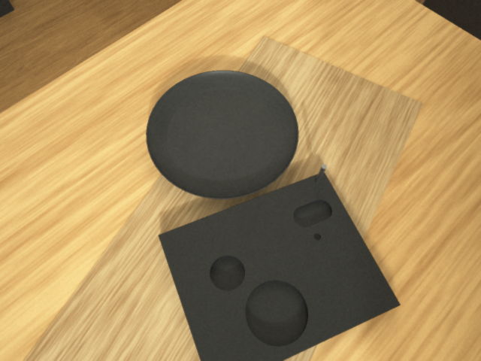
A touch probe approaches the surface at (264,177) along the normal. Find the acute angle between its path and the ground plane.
62 degrees
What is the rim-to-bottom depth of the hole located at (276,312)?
9 millimeters
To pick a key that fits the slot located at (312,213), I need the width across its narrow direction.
21 millimeters
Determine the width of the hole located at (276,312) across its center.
54 millimeters
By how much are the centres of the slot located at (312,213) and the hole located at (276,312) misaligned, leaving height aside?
99 millimeters
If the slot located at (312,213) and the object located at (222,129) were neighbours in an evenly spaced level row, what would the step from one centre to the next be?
130 millimeters
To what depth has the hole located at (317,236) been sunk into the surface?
3 millimeters
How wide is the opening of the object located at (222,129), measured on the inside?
161 millimeters
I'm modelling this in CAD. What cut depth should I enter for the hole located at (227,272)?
10 millimeters
